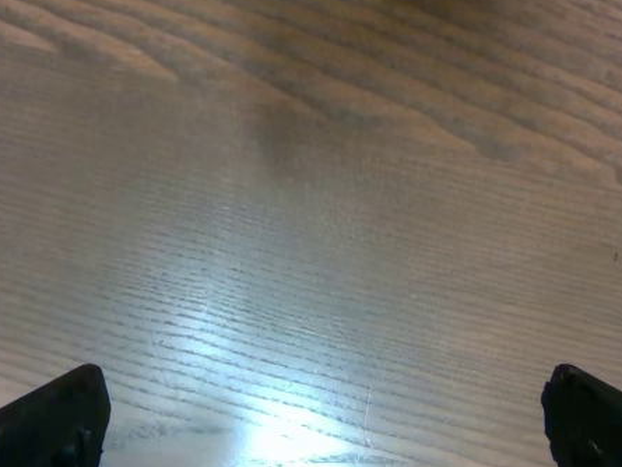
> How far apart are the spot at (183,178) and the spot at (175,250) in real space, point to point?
4.0 centimeters
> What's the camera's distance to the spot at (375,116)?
23.9 centimeters
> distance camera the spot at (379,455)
26.5 centimeters
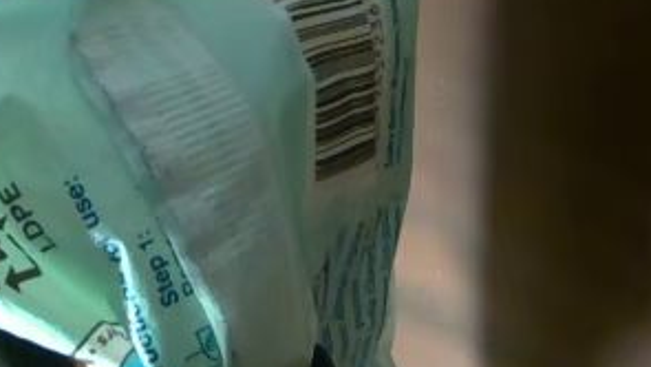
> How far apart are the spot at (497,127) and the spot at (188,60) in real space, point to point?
5.9 centimeters
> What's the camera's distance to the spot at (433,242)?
13.2 centimeters
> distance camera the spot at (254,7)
7.9 centimeters
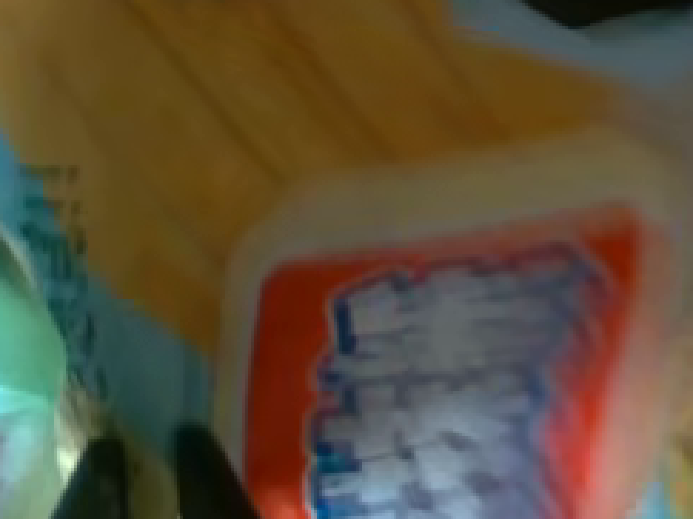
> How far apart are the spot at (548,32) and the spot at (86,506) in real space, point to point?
8.2 centimeters
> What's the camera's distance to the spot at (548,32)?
12.2 centimeters
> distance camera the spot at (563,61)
12.3 centimeters
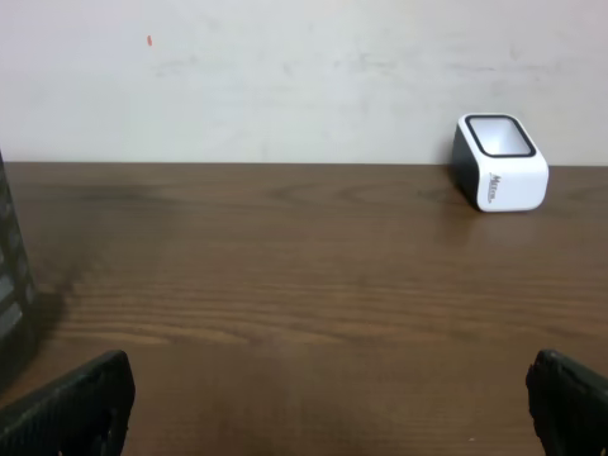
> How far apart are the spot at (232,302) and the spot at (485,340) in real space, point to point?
21.4 centimeters
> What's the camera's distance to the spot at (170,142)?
61.0 centimeters
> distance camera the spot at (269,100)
57.5 centimeters
